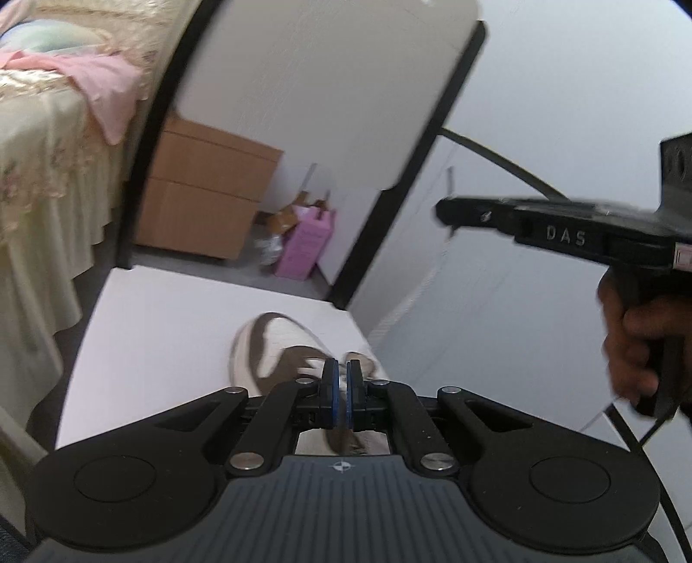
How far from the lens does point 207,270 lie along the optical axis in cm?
104.6

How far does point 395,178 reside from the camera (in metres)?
0.41

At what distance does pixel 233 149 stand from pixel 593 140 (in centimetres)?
93.3

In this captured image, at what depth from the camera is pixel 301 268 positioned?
1.26m

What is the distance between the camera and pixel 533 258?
1.935 ft

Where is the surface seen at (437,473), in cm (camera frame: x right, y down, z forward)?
(2.0, 3.7, 5.7)

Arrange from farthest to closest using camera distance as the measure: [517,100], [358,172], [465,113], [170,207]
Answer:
[170,207] > [465,113] > [517,100] > [358,172]

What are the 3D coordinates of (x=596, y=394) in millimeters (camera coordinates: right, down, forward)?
(473, 193, 436)

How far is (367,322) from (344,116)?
0.74 m

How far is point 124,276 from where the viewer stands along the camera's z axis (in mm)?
317

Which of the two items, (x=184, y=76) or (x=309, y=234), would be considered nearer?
(x=184, y=76)

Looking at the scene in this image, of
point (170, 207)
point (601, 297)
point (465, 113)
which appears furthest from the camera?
point (170, 207)

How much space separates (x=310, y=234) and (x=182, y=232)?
0.46m

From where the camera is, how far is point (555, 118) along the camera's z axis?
55.2 centimetres

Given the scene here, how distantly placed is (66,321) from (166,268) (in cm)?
54.2

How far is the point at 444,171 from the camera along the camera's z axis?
2.702ft

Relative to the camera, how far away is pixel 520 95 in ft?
2.06

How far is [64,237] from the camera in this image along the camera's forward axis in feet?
1.47

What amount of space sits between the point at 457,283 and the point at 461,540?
0.76m

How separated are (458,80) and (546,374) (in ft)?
1.79

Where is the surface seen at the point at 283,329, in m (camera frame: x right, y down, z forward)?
(-0.053, 0.036, 0.293)

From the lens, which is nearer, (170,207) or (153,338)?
(153,338)

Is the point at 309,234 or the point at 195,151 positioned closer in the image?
the point at 195,151
